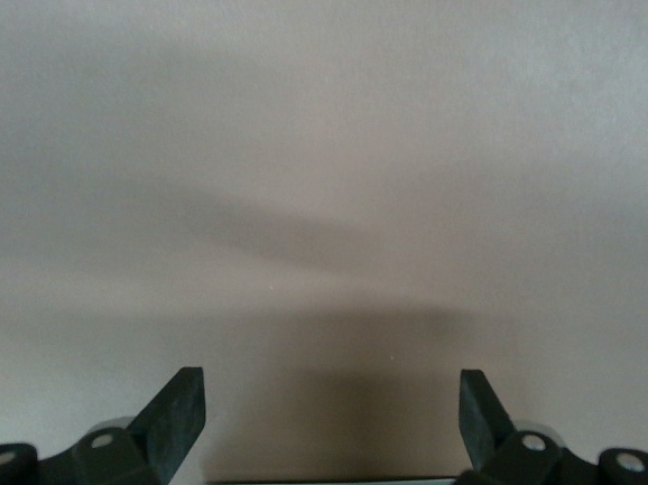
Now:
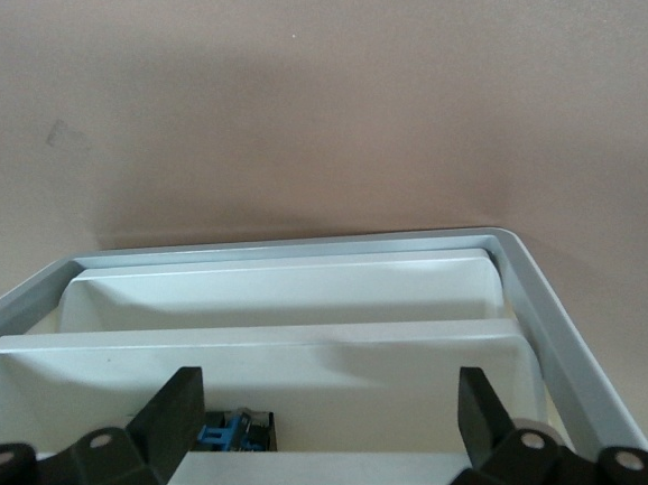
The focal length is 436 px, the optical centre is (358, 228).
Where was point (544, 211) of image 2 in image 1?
hidden
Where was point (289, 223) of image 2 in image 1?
[371, 470]
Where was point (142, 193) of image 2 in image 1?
[255, 447]
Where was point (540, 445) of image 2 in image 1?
on the gripper
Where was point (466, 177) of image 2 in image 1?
hidden
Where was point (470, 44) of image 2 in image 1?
[518, 370]
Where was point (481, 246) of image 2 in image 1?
out of view
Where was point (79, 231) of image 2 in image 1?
[194, 469]
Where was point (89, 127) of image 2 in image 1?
[220, 403]
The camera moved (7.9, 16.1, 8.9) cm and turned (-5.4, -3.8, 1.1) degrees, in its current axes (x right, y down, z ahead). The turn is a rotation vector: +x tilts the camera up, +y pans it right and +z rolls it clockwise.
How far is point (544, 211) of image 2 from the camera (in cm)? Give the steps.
Match in image 1: hidden, so can't triangulate
Depth by eye ≈ 24.9 cm
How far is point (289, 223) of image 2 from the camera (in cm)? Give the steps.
Match in image 1: (371, 470)
Lens distortion: small
Without the rotation = (371, 470) rotated by (5.4, 3.8, -1.1) degrees = (403, 419)
Disparity in y = 419 − 223 = 196 px
Pixels from centre = 419 − 228 = 191 px
Depth = (focal length × move down − pixels from centre × move ahead) / disparity = (436 × 16.1 − 191 × 8.9) / 196 = (7019.6 − 1699.9) / 196 = 5319.7 / 196 = 27.1 cm
